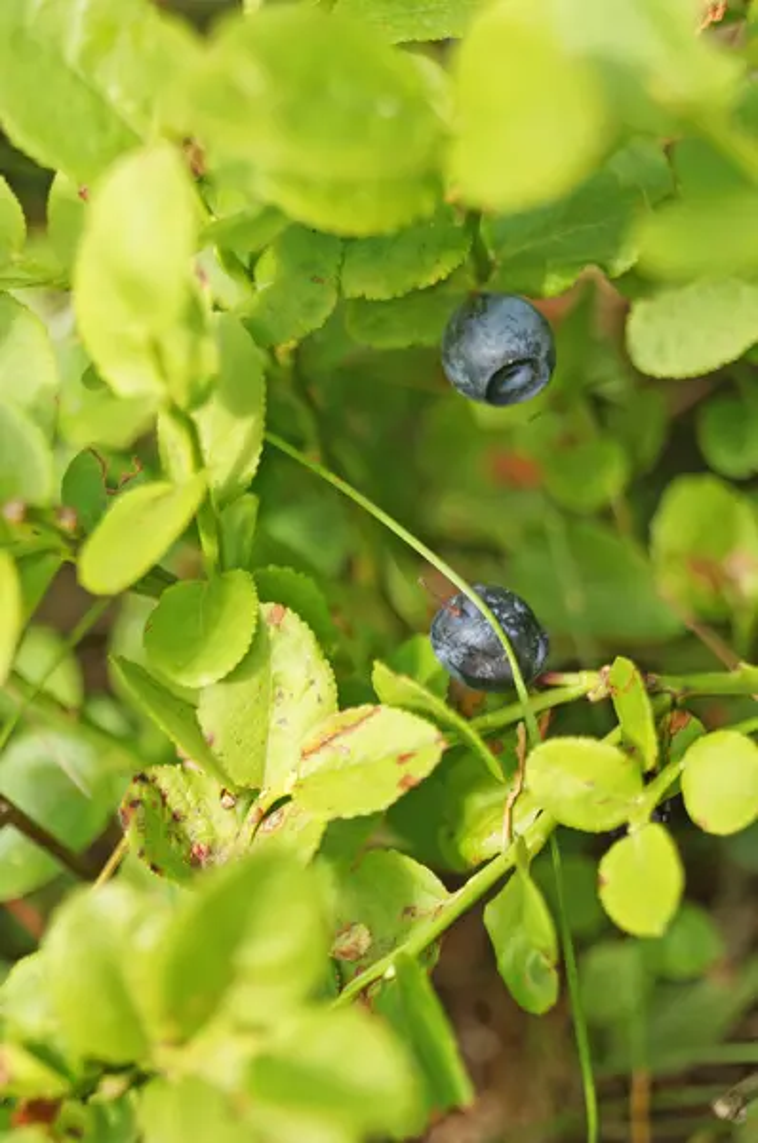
The direct distance between the green leaf located at (x=143, y=280) and the diseased leaf located at (x=364, y=761) works out to 3.9 centimeters.
Relative to the camera, the diseased leaf located at (x=364, y=761) sits at a depth of 13.9 centimeters.
Relative to the camera, the green leaf located at (x=143, y=280) sits at a depth of 11.3 centimeters.
In camera coordinates, the blueberry located at (x=482, y=641) has a depth of 15.3 centimeters.
